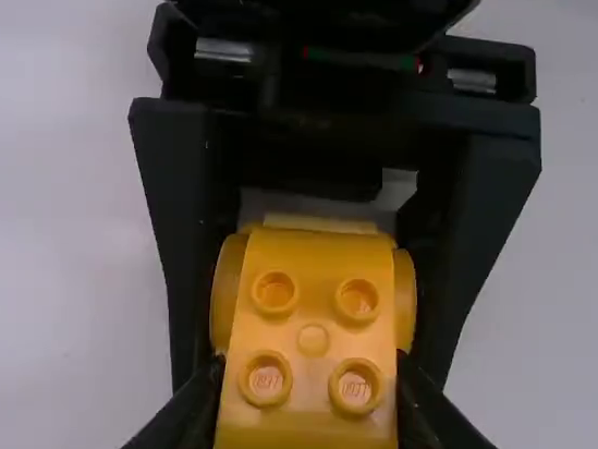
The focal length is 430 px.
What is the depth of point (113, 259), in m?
0.148
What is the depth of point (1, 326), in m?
0.134
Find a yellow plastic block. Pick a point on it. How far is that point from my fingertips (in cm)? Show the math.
Where the fingertips would meet: at (306, 376), depth ≈ 9.5 cm
Yellow plastic block: at (313, 307), depth ≈ 8.6 cm
Ahead = object depth − fingertip depth = 8.6 − 9.5 = -0.9 cm
Right of the fingertips ≈ 0.1 cm
Down from the fingertips ≈ -1.7 cm
Total distance = √(ahead² + right² + down²) = √((-0.9)² + 0.1² + (-1.7)²) = 1.9 cm
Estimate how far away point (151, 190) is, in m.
0.099
